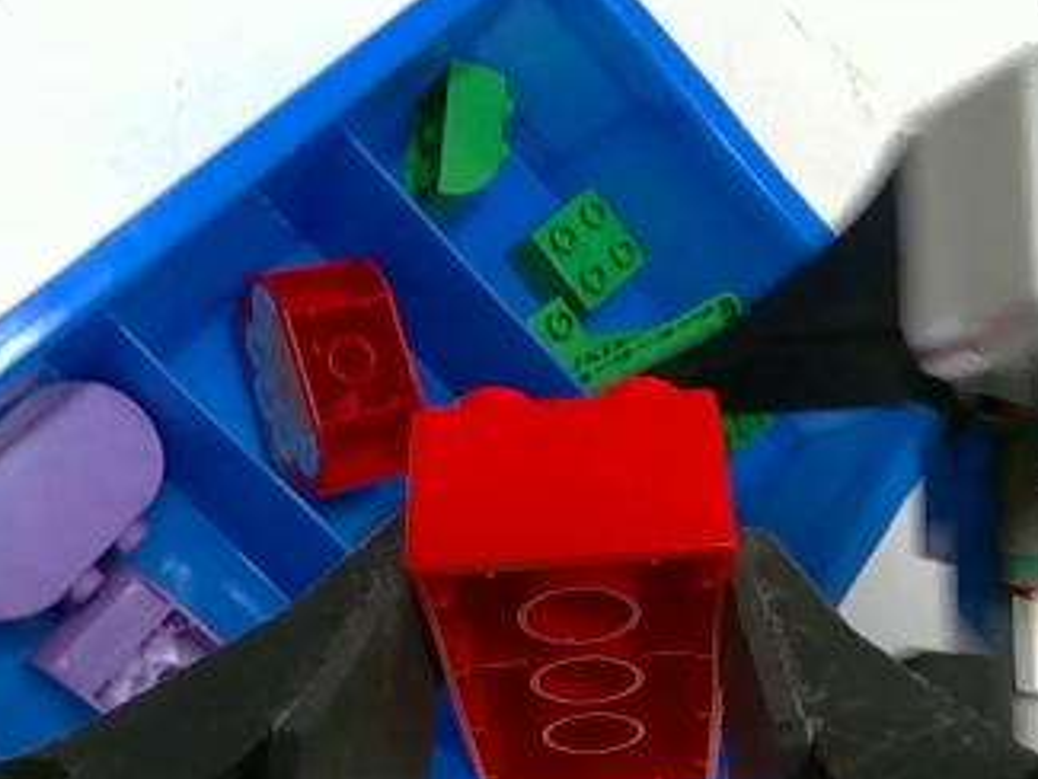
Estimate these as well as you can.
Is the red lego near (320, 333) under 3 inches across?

yes

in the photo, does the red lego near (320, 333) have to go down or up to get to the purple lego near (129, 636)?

down

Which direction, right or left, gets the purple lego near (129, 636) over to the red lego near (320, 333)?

right

